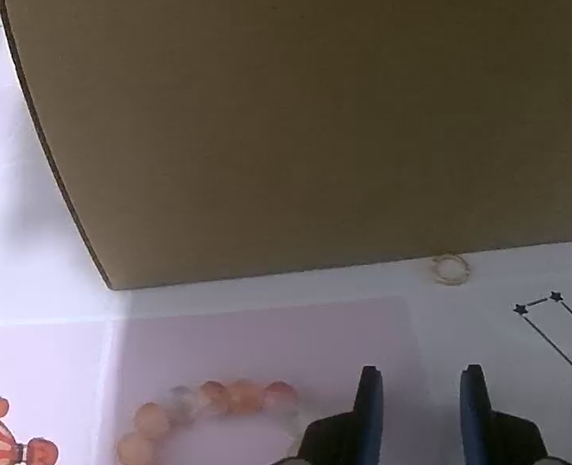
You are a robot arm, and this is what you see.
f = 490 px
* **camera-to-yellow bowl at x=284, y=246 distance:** not in view
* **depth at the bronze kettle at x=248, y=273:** not visible
* **pixel x=475, y=131 to pixel x=451, y=355 dist:** 2.6 inches
* **lens-to-pixel x=444, y=418 distance:** 4.7 inches
